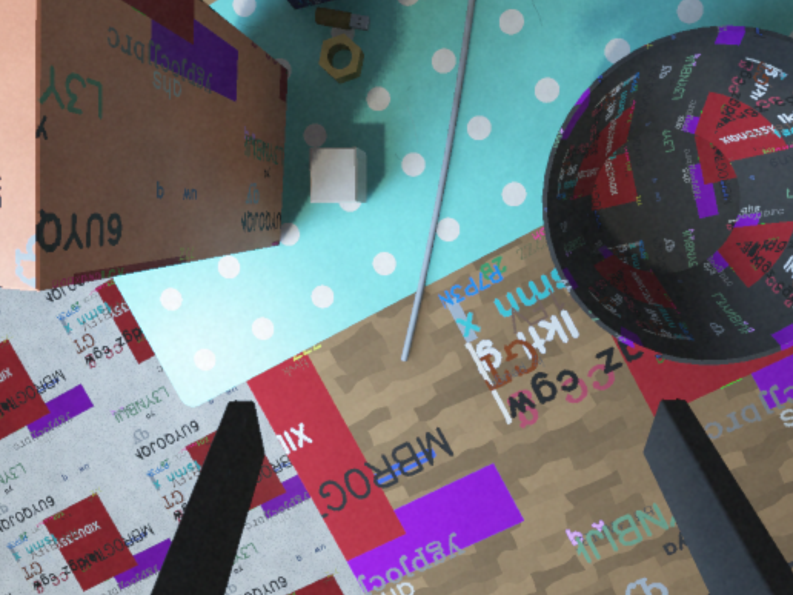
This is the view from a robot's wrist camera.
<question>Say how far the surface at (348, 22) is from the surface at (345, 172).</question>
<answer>102 mm</answer>
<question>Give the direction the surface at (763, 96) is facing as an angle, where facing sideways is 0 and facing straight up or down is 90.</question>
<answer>31°</answer>
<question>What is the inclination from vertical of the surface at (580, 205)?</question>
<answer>32°</answer>
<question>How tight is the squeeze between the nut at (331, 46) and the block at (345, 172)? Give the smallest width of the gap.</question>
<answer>47 mm</answer>
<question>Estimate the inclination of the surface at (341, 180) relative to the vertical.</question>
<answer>90°</answer>
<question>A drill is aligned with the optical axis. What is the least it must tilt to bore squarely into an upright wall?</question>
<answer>78°</answer>
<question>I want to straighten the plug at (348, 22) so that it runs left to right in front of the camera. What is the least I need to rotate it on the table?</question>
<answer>11°</answer>
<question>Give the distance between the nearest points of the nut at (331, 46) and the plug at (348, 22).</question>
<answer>5 mm</answer>
